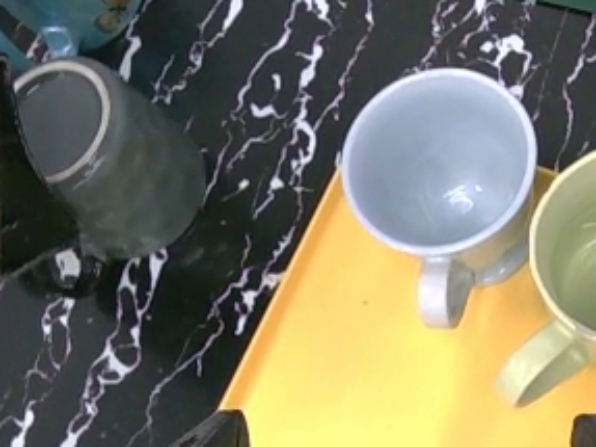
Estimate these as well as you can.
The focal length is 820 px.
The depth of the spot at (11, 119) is 37.3 centimeters.
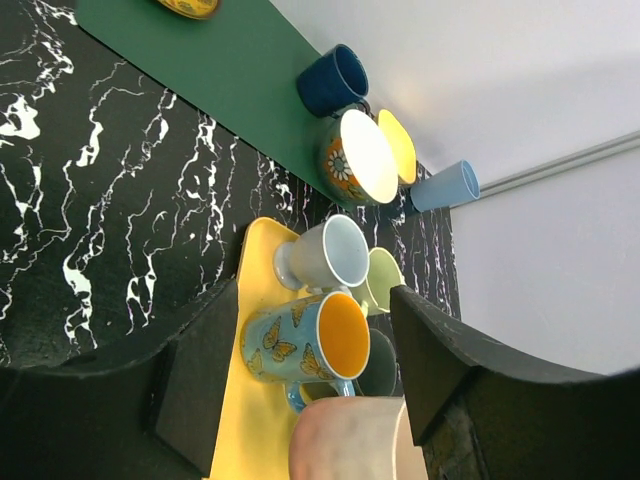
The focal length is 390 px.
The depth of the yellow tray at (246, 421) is 40.1 centimeters.
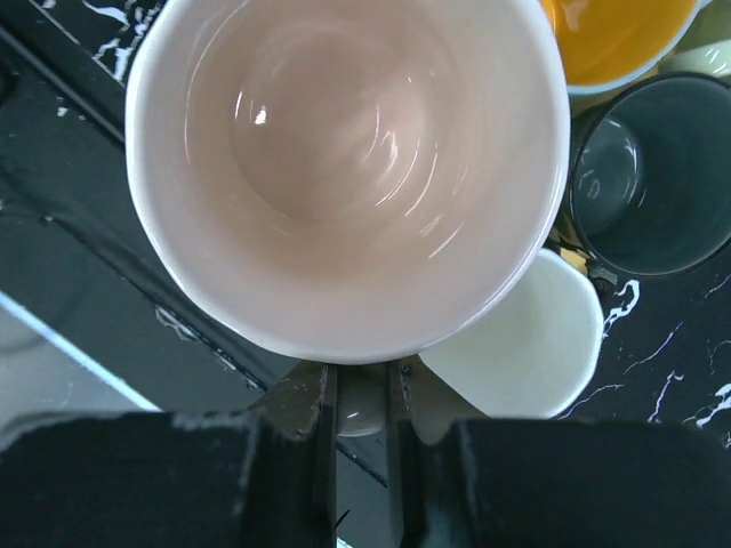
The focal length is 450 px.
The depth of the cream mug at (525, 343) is 20.9 centimeters.
